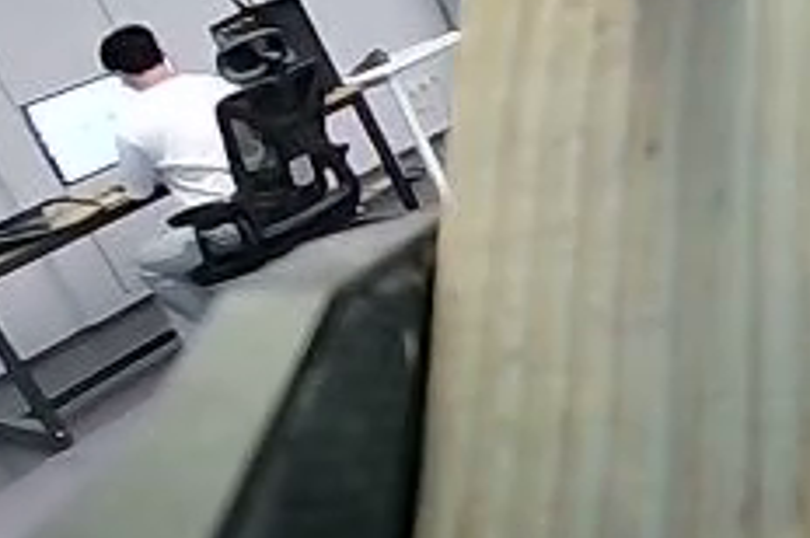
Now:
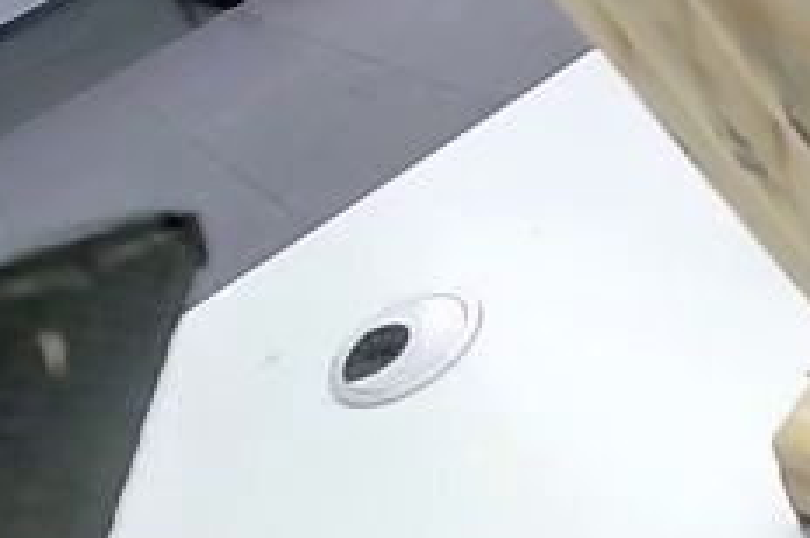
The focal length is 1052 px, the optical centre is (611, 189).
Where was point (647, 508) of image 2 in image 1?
out of view
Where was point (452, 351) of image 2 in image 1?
out of view
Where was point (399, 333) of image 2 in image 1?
out of view
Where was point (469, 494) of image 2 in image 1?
out of view
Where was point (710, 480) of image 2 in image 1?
out of view
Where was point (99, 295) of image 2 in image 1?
on the gripper
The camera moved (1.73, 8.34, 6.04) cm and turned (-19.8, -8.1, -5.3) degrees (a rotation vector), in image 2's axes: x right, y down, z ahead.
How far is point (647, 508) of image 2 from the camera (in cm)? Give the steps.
In image 1: out of view, so can't triangulate
Depth by eye ≈ 30.0 cm
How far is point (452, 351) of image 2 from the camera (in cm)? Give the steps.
In image 1: out of view, so can't triangulate
Depth by eye ≈ 39.2 cm
